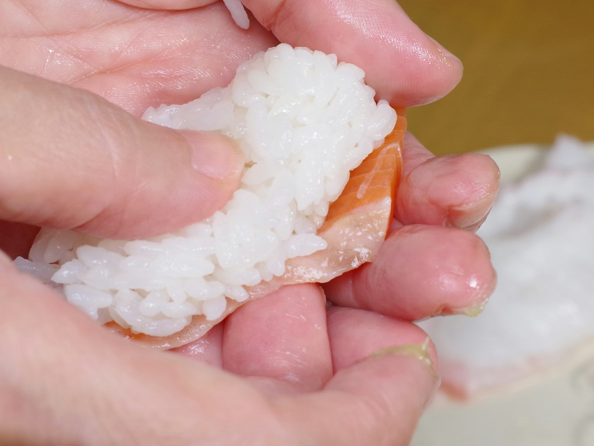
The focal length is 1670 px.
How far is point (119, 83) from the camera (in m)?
0.31
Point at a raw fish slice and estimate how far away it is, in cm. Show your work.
Location: (337, 229)
Endpoints: (154, 346), (403, 166)
Apparent span = √((403 - 154)² + (346 - 166)²) = 307 px
Real span ≈ 5.2 cm
Depth = focal length · real span / apparent span = 1670 · 5.2 / 307 = 28.3 cm
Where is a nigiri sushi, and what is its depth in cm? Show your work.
Location: (264, 218)
Endpoints: (92, 316), (386, 104)
Apparent span = √((386 - 92)² + (316 - 104)²) = 362 px
Real span ≈ 6.1 cm
Depth = focal length · real span / apparent span = 1670 · 6.1 / 362 = 28.1 cm
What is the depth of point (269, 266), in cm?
27.8
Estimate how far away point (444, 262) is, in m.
0.27
